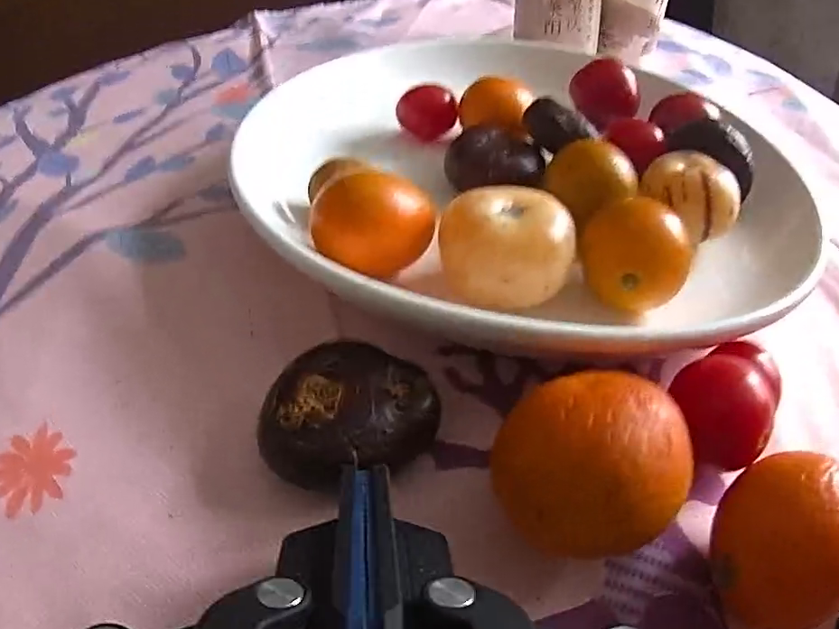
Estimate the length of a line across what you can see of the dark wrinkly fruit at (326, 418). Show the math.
Real size ≈ 4.8 cm
Edge pixels: (257, 442), (432, 382)
Apparent size = √((432 − 257)² + (442 − 382)²) = 185 px
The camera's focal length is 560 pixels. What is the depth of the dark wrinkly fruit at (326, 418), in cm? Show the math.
Distance = focal length × real size ÷ apparent size = 560 × 4.8 ÷ 185 = 14.5 cm
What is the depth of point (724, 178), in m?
0.170
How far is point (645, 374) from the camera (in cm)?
15.7
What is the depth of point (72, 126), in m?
0.338
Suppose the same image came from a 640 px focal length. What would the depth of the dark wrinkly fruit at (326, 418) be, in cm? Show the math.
Distance = focal length × real size ÷ apparent size = 640 × 4.8 ÷ 185 = 16.6 cm
